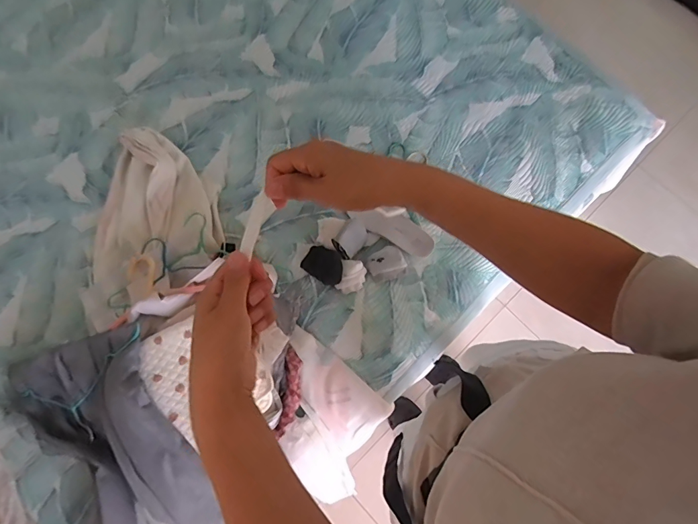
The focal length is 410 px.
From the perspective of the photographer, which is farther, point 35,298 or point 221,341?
point 35,298

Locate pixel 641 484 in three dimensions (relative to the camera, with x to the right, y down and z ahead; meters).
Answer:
(0.146, 0.110, 0.188)

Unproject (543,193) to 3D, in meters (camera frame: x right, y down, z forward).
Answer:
(0.528, -0.186, 1.052)

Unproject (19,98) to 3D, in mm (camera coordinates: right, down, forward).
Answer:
(-880, -441, 1187)

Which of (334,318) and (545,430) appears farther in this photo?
(334,318)

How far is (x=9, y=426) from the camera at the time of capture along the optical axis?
3.192 feet

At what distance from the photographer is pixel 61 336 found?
3.357ft

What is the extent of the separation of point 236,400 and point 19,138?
4.038ft

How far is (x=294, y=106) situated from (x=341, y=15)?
35.3 centimetres

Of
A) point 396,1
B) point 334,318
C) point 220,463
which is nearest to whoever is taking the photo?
point 220,463

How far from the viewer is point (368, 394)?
0.942 m

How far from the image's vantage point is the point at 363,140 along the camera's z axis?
1.102 meters

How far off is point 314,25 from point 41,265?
97.7 centimetres

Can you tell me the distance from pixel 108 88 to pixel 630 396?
4.584 feet

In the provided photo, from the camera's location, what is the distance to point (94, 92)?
46.91 inches

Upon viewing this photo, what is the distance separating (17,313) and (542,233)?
1.170 m

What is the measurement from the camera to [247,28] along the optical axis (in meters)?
1.236

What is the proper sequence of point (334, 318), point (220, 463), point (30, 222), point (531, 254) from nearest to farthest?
1. point (220, 463)
2. point (531, 254)
3. point (334, 318)
4. point (30, 222)

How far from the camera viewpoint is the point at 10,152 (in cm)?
116.2

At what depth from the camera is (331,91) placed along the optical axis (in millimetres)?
1146

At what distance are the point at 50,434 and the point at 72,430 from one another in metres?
0.050

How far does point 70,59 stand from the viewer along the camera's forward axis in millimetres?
1205

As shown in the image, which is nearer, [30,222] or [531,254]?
[531,254]
